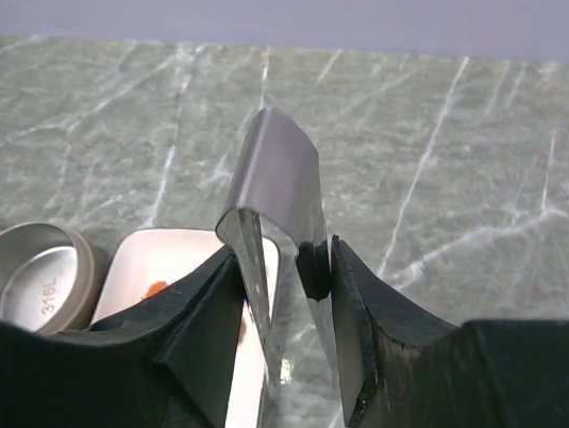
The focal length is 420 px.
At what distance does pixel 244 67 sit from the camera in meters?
0.515

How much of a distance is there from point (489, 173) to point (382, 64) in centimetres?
18.3

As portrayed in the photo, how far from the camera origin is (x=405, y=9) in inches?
17.54

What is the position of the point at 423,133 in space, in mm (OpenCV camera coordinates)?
(147, -85, 431)

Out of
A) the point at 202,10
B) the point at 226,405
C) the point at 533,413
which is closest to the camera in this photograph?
the point at 533,413

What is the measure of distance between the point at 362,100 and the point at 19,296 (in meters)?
0.400

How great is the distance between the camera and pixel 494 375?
0.100 feet

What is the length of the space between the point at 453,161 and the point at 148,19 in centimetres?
42.3

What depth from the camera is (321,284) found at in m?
0.144

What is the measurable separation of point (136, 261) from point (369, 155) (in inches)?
9.77

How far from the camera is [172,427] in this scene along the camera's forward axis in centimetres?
7.4

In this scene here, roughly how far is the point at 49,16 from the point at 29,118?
16.4cm

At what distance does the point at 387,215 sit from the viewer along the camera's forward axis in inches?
15.57

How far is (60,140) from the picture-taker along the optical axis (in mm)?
504

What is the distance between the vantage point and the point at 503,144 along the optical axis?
1.350 feet

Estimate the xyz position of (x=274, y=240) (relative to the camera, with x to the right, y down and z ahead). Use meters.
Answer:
(-0.009, 0.025, 0.401)

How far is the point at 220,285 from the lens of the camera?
0.352ft

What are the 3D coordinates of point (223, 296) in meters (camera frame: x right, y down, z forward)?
(-0.016, 0.022, 0.111)

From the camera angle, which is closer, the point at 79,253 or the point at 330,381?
the point at 330,381

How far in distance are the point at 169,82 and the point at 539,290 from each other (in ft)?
1.511

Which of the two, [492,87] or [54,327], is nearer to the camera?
[54,327]

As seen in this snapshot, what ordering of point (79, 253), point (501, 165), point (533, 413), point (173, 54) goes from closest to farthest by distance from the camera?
point (533, 413), point (79, 253), point (501, 165), point (173, 54)

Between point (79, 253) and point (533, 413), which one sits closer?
point (533, 413)
